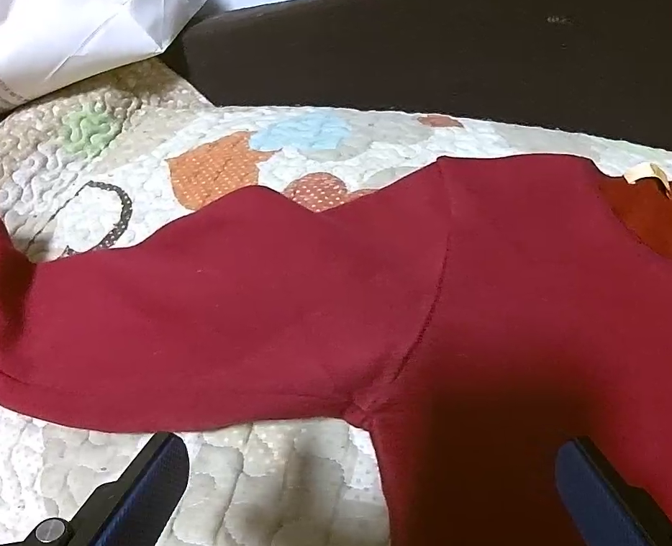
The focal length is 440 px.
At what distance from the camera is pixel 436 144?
331mm

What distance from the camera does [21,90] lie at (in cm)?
36.1

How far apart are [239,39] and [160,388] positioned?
1.254ft

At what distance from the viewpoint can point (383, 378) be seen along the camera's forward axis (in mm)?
186

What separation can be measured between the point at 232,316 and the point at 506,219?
0.163 meters

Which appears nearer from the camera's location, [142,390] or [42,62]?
[142,390]

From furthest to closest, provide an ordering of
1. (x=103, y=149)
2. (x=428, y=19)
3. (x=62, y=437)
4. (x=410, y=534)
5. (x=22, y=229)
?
(x=103, y=149) → (x=428, y=19) → (x=22, y=229) → (x=62, y=437) → (x=410, y=534)

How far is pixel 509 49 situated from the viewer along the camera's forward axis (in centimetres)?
35.0

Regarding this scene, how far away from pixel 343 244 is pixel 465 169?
0.351ft

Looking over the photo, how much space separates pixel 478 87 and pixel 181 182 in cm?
27.6

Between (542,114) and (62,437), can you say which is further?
(542,114)

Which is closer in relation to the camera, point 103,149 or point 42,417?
point 42,417

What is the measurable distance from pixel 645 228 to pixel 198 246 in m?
0.273

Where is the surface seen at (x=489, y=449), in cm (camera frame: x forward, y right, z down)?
(16.0, 6.1, 7.0)

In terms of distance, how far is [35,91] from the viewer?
37.3 cm

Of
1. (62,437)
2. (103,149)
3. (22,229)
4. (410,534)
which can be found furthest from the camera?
(103,149)

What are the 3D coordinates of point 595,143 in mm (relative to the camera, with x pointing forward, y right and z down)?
(335, 226, -122)

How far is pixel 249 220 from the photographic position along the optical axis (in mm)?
233

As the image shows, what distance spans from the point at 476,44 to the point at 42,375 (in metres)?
0.423

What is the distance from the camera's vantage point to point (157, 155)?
1.197 ft

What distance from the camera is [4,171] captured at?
13.32 inches

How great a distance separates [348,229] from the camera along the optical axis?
24.4 centimetres

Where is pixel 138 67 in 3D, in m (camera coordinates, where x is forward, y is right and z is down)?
(0.443, -0.231, -0.243)
